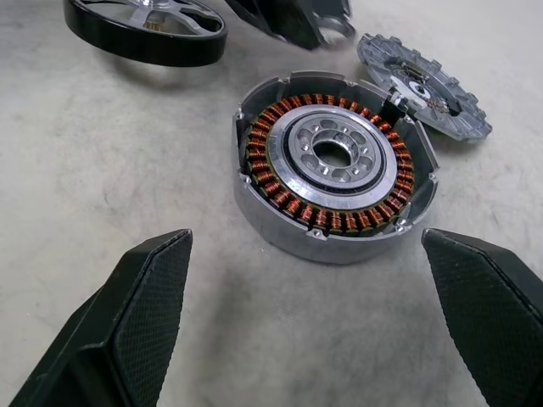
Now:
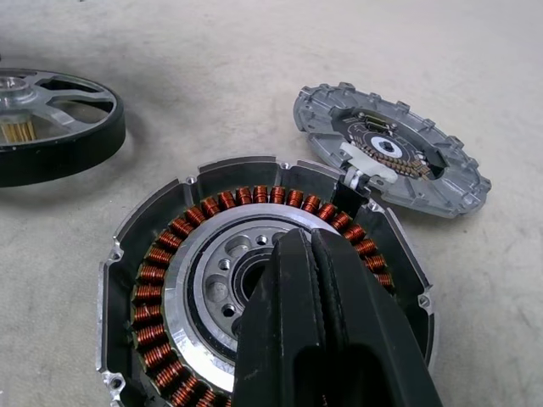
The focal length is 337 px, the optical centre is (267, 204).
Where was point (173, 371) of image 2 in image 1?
[275, 185]
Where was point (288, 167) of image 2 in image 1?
[351, 85]
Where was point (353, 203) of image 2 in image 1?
[393, 118]
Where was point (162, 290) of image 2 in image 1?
[265, 143]
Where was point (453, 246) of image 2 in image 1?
[455, 168]
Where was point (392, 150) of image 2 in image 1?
[423, 93]
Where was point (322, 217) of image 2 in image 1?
[371, 121]
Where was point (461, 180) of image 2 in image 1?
[471, 121]
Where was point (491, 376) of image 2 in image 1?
hidden
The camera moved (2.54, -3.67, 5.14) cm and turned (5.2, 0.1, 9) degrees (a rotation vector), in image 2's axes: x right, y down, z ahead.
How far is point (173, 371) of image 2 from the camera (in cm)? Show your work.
Match in image 1: (275, 185)
Lens distortion: small
Without the rotation = (275, 185) rotated by (-5.2, -0.1, -9) degrees = (274, 215)
Disparity in y = 215 − 371 = -156 px
Pixels from centre = 215 − 204 = 11 px
Depth = (focal length × move down − pixels from centre × move ahead) ÷ disparity = (337 × (-3.67) − 11 × 5.14) ÷ (-156) = (-1236.79 − 56.54) ÷ (-156) = -1293.33 ÷ (-156) = 8.3 cm
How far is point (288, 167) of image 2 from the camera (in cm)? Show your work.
Match in image 1: (351, 85)
Lens distortion: small
Without the rotation = (351, 85) rotated by (-5.2, -0.1, -9) degrees = (331, 107)
Disparity in y = 107 − 167 = -60 px
Pixels from centre = 107 − 204 = -97 px
Depth = (focal length × move down − pixels from centre × move ahead) ÷ disparity = (337 × (-3.67) − (-97) × 5.14) ÷ (-60) = (-1236.79 − (-498.58)) ÷ (-60) = -738.21 ÷ (-60) = 12.3 cm
